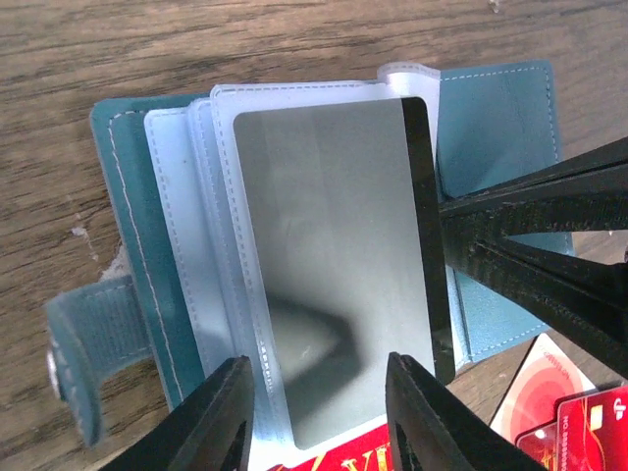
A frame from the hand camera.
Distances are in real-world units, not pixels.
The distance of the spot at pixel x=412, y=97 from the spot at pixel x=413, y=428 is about 8.1cm.
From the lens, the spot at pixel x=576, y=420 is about 17.2cm away.
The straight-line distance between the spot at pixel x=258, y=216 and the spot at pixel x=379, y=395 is 6.1cm.
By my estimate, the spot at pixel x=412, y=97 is 10.4cm from the camera.
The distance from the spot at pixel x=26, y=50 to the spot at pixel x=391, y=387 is 11.6cm.
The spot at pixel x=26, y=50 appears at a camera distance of 8.8cm.
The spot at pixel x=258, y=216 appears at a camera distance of 8.8cm.
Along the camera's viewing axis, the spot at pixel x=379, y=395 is 10.7cm out.
